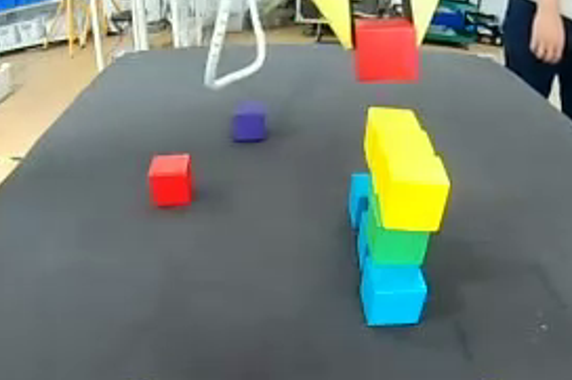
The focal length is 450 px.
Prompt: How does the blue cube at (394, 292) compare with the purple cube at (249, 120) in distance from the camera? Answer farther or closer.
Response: closer

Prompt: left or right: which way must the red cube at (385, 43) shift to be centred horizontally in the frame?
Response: left

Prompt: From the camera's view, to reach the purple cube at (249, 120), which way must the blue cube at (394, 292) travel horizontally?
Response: left

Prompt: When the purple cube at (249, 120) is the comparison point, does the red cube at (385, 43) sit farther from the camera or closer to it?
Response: closer

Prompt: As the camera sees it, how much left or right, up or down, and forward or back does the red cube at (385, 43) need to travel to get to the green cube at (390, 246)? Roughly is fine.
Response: 0 in to the right, 4 in down and 1 in forward

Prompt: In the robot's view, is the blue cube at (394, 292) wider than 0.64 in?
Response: yes

